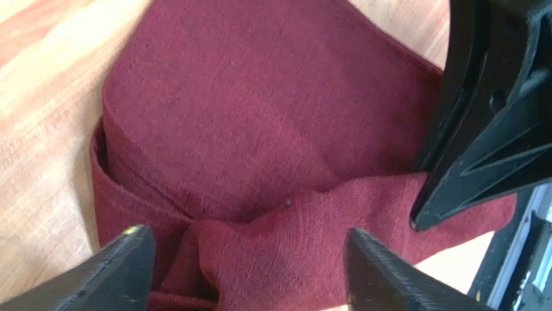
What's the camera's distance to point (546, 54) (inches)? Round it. 8
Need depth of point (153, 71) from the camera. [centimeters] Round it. 22
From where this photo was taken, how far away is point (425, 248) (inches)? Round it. 11
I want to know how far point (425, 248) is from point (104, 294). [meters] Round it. 0.21
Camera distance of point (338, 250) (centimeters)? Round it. 22
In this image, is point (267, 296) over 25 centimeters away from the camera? no
